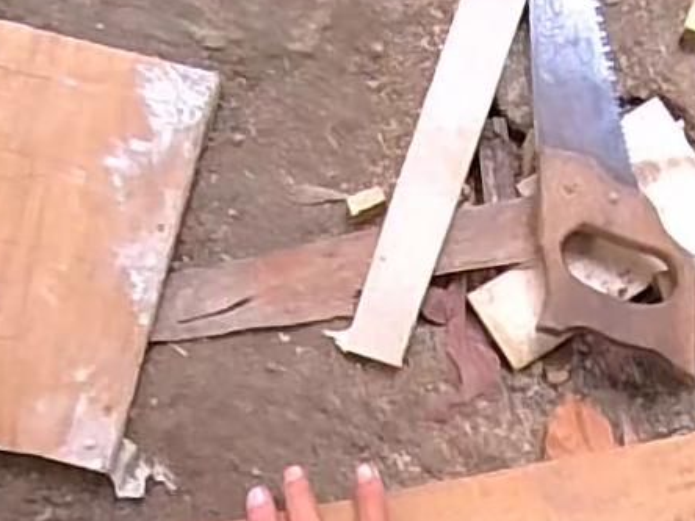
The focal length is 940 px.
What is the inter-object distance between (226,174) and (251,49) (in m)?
0.086

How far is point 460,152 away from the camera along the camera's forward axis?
59.7 cm

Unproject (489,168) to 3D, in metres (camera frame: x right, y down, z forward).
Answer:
(0.091, -0.059, 0.603)

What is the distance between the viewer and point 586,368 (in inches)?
23.40

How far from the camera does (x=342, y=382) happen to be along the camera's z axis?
0.583 m

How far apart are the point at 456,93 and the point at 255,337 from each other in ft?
0.664

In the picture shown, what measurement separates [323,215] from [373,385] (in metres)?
0.114

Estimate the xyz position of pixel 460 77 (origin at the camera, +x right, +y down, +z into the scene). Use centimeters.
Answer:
(7.4, -11.8, 60.8)

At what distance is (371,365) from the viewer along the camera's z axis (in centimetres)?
58.2

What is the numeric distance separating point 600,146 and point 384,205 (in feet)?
0.462

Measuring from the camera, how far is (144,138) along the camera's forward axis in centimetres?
61.2

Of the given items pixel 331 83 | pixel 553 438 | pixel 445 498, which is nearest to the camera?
pixel 445 498

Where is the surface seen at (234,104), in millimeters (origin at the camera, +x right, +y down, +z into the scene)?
(-74, -103, 629)

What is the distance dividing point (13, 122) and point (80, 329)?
142 millimetres

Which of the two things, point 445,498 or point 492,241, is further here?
point 492,241

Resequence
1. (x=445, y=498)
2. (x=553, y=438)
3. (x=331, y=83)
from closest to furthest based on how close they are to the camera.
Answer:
(x=445, y=498)
(x=553, y=438)
(x=331, y=83)

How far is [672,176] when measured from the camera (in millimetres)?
600

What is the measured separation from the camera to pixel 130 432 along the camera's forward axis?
0.586 meters

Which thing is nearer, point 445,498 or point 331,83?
point 445,498

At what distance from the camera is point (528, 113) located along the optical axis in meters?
0.607

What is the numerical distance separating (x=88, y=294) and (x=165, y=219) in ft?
0.219

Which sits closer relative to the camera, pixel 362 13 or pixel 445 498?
pixel 445 498

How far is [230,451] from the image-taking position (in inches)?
22.96
